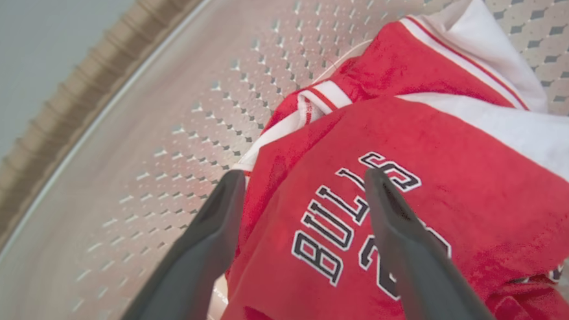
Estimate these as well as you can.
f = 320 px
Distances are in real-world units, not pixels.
The distance separating the spot at 455,100 and the spot at 183,208 is roughly 6 inches.
Of the spot at 183,208 and the spot at 411,127, nearest the camera position is the spot at 411,127.
The range from the camera to the spot at 400,132 is 6 inches.
Relative to the camera, the spot at 534,205 sits at a depth of 5 inches.
The distance from the spot at 238,107 to the spot at 366,24 is 4 inches.
Between the spot at 455,100 and the spot at 238,107, the one closer to the camera is the spot at 455,100.
